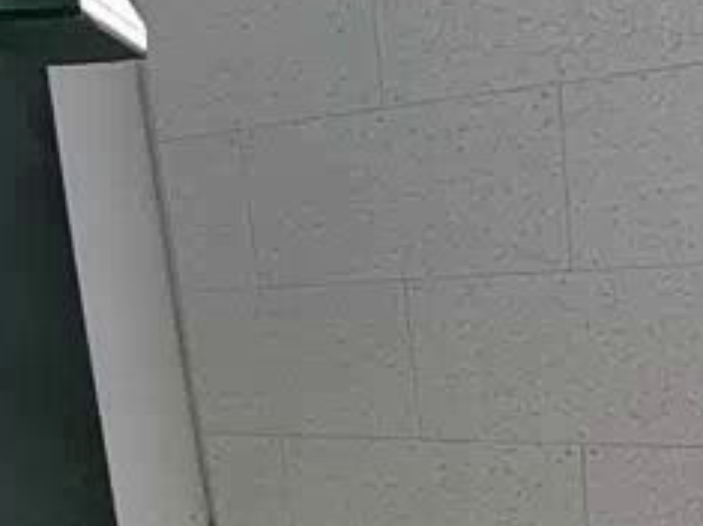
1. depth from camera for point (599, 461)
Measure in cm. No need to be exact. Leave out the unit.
102
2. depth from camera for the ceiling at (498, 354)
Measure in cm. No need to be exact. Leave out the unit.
107
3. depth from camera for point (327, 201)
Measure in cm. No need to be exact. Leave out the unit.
118
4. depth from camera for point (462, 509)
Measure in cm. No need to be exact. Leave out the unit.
114
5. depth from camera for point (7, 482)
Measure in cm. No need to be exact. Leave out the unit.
99
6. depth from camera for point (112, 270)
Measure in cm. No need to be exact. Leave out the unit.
122
